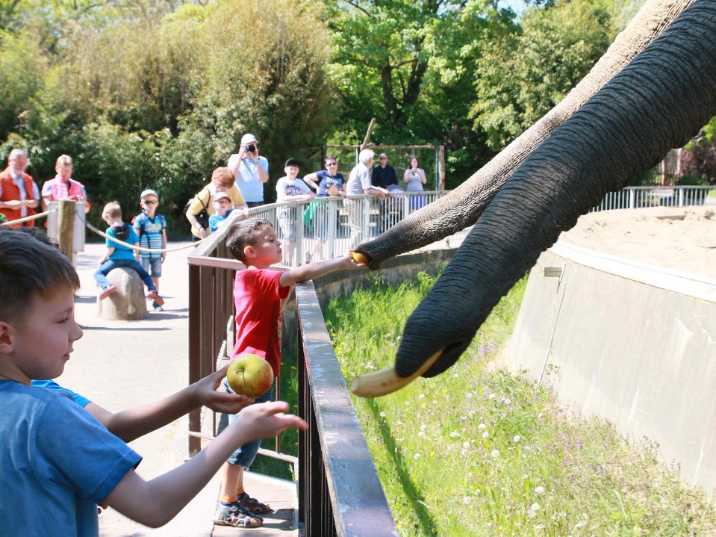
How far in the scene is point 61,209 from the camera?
9812 millimetres

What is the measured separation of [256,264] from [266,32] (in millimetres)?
26964

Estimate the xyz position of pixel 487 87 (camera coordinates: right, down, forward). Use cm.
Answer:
(573, -797, 3933)

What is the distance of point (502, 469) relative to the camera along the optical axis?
677cm

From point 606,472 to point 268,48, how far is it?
84.0ft

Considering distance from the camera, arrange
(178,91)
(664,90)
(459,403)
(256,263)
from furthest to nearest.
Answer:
(178,91)
(459,403)
(256,263)
(664,90)

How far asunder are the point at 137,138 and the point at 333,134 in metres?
9.75

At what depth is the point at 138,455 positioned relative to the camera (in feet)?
6.27

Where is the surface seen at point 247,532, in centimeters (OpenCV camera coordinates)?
(-59, 141, 475)

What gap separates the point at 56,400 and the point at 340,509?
0.70 metres

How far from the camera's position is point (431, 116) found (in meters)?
41.5

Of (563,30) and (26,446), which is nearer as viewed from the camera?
(26,446)

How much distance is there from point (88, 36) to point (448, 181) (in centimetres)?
1670

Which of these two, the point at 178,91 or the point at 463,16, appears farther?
the point at 463,16

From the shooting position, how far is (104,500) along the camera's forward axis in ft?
6.11

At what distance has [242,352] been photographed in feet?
15.3

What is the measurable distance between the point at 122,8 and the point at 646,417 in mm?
45513

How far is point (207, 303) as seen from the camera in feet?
19.8

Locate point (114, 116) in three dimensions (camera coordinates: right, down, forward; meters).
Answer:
(-8.19, -5.10, 30.05)

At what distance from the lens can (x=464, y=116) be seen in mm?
41700

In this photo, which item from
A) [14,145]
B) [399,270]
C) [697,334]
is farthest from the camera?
[14,145]

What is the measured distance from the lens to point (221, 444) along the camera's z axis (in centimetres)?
191
